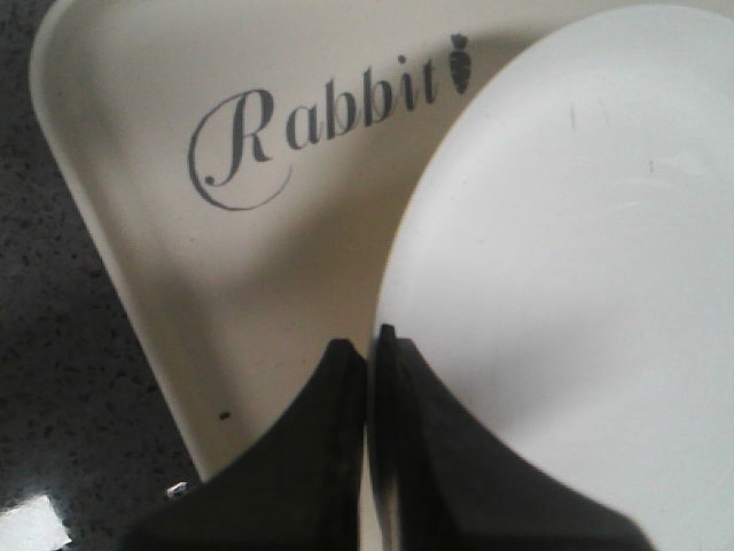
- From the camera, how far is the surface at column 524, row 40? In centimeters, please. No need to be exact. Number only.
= 20
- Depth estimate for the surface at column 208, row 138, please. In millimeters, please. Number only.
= 161
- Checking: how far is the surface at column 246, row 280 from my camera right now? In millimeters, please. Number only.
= 161
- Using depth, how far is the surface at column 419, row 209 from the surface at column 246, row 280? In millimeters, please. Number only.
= 53
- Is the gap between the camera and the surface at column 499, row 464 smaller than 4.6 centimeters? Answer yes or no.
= no
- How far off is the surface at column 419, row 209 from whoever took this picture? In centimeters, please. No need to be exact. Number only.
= 15
